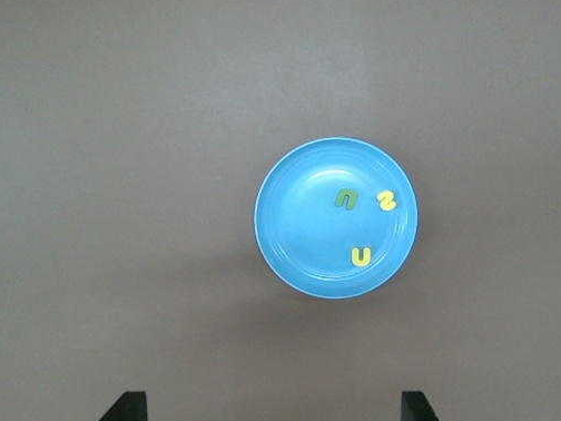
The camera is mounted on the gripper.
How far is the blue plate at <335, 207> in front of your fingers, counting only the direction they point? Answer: About 38.2 cm along the axis.
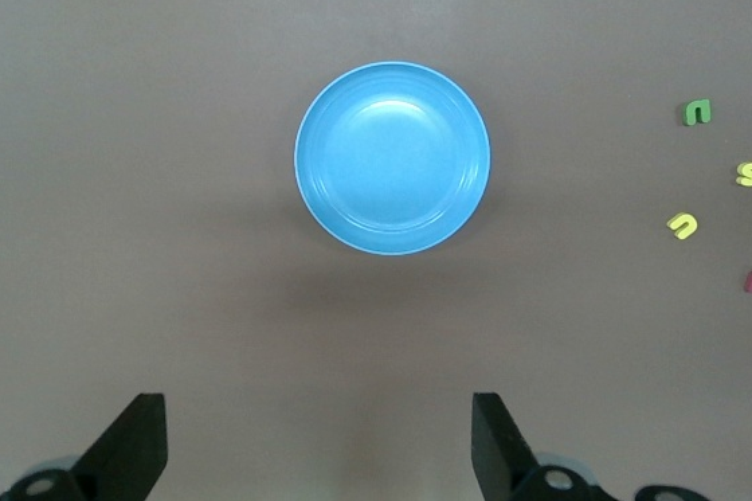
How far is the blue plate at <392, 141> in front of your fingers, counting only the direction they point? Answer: About 38.8 cm along the axis.
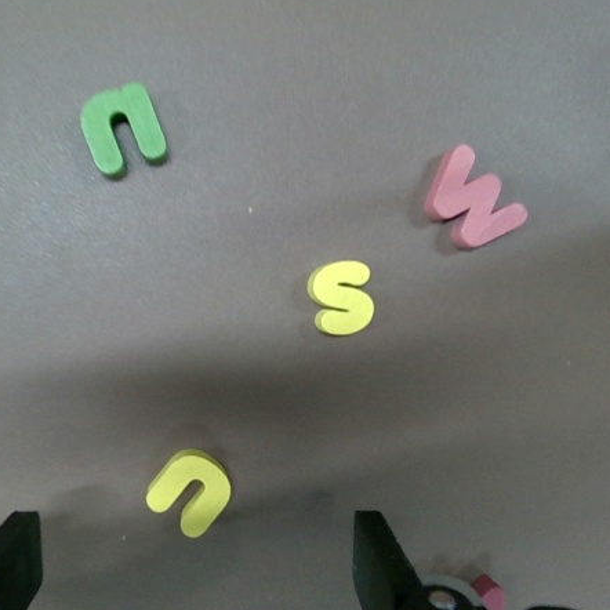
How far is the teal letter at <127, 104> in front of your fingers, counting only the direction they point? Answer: About 1.3 cm along the axis.
